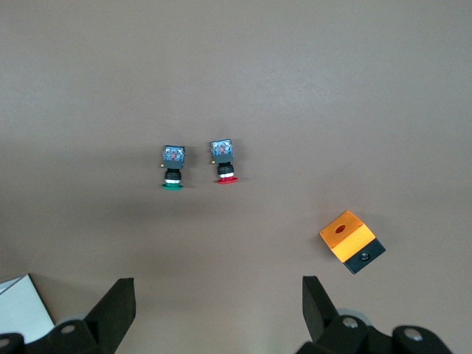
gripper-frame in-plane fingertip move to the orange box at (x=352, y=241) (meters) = right 0.207; down 0.083
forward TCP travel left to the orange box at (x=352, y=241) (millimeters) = 307
